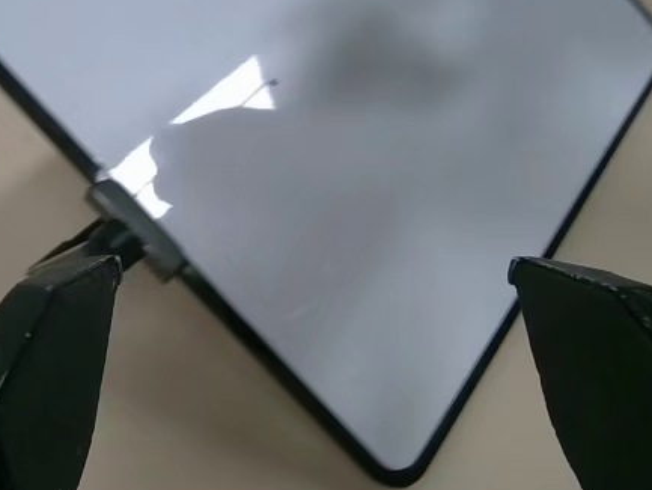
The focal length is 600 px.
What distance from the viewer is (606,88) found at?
0.279 m

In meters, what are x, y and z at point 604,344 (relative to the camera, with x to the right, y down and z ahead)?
(0.037, 0.013, 0.082)

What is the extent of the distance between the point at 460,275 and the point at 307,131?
0.071 meters

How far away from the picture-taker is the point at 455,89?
232 millimetres

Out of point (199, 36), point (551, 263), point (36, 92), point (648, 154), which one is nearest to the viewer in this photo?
point (551, 263)

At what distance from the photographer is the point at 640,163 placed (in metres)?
0.274

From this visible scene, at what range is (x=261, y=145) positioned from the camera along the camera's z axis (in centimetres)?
18.6

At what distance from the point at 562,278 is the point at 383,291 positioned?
0.331ft

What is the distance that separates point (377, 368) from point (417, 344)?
17 millimetres

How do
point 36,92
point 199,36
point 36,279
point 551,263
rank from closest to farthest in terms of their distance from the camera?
point 36,279
point 551,263
point 36,92
point 199,36

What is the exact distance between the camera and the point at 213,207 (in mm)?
173

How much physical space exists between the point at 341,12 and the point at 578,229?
12.9 cm

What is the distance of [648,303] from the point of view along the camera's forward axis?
7.9 centimetres

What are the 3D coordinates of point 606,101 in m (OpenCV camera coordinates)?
(0.125, -0.064, 0.275)

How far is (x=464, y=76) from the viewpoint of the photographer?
236 millimetres

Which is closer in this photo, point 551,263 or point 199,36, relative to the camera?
point 551,263

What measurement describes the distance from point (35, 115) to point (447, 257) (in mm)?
138

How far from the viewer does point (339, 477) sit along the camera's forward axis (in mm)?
187

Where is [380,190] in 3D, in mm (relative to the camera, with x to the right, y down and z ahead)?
(18, -18, 202)

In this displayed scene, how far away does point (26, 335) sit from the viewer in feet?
0.213

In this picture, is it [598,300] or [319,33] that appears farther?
[319,33]

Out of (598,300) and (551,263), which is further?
(551,263)

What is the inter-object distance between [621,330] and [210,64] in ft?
0.479
